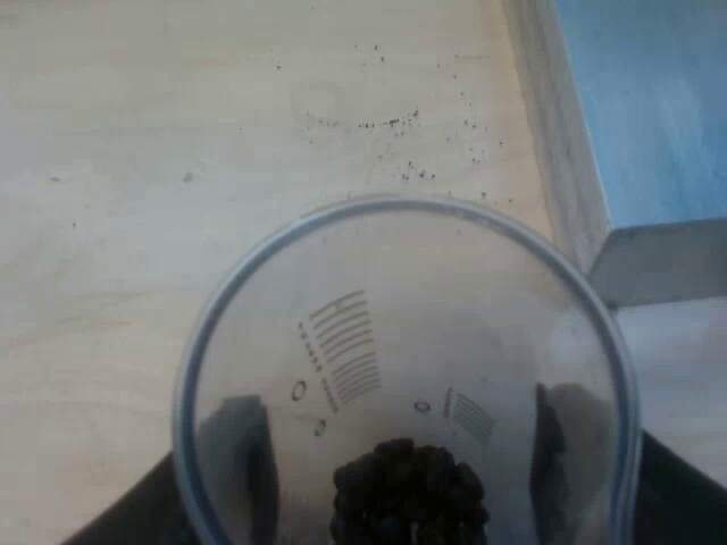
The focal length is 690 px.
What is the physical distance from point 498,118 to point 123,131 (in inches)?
5.50

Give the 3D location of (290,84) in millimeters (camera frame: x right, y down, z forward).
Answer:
(-32, -79, 265)

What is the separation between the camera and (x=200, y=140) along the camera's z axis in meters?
0.257

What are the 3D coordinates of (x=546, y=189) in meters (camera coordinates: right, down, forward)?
(0.058, -0.034, 0.230)

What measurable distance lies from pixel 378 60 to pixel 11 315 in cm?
16.0

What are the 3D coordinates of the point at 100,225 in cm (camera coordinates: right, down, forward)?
(-9.6, -2.3, 24.5)

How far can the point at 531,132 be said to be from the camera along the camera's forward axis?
0.247 metres

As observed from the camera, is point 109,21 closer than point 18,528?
No

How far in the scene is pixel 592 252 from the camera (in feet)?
0.603

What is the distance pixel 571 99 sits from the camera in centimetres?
19.3

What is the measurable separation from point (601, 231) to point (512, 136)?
8.1cm

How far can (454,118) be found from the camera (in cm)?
25.2

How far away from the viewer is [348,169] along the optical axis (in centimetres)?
24.7

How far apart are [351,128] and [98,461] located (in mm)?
142

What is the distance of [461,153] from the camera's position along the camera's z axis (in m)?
0.246

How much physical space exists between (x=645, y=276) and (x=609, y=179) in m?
0.030

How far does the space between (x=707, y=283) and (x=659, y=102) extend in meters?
0.053

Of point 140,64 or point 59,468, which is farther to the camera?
point 140,64

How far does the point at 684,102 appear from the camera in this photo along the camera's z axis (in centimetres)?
18.8

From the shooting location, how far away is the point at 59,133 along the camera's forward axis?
0.862ft
